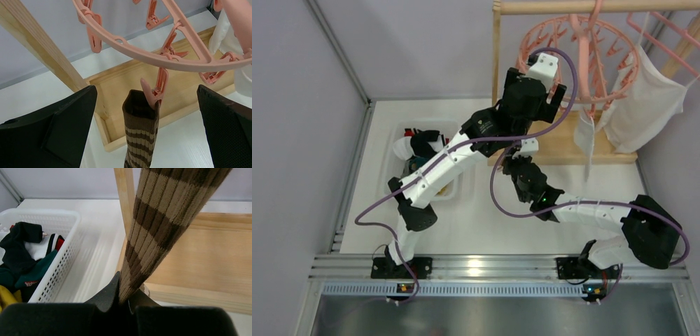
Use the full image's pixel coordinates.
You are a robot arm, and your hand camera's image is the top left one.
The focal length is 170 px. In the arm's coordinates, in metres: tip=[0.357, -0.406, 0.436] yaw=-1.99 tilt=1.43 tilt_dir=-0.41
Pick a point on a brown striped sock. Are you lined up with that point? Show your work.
Brown striped sock: pixel (141, 135)
Where the gripper would land if lowered straight down: (150, 149)
Gap right in the picture ≈ -0.009 m
Gap up in the picture ≈ -0.020 m (measured parallel to the ground, though from here the point appears above the landing spot)
Picture right, in the arm's axes = (cos(yaw), sin(yaw)) = (cos(-1.99), sin(-1.99)) = (-0.407, -0.913)
Picture up, in the arm's axes = (-sin(yaw), cos(yaw)) = (0.913, -0.407)
Move = gap right * picture right + gap up * picture up = -0.009 * (-0.407, -0.913) + (-0.020) * (0.913, -0.407) = (-0.015, 0.016) m
Target = tip + move = (0.357, -0.406) + (-0.015, 0.016) = (0.342, -0.390) m
Distance to move = sqrt((-0.015)^2 + 0.016^2) = 0.022 m
Lined up (within 0.02 m)? 0.022 >= 0.02, so no
